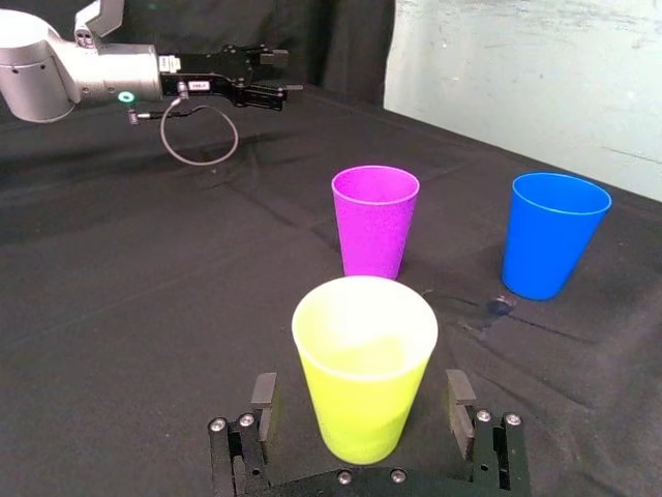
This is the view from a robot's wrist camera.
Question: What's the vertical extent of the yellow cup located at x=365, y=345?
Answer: 8.4 cm

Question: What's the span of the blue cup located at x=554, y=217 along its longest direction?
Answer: 9.5 cm

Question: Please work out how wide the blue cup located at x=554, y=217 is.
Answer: 5.6 cm

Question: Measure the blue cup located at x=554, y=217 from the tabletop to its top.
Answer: 8.3 cm

